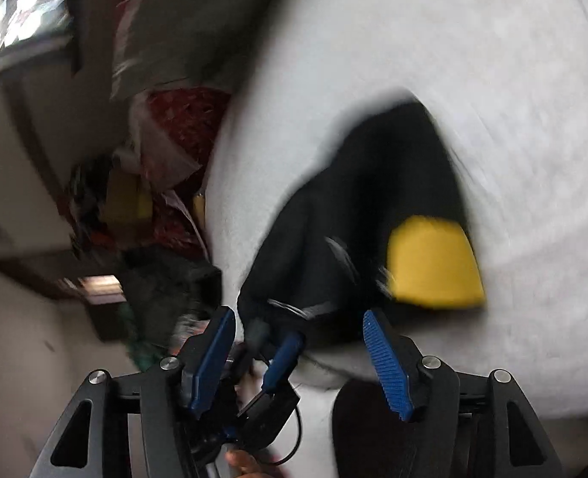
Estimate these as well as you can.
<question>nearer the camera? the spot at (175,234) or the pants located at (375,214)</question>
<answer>pants located at (375,214)</answer>
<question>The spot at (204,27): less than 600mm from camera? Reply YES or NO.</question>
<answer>YES</answer>
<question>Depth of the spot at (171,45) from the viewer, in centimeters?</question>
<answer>33.2</answer>
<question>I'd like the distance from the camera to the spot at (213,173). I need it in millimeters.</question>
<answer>647</answer>
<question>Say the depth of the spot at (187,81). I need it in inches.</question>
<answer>17.1</answer>
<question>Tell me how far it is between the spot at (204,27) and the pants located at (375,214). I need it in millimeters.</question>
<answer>442</answer>
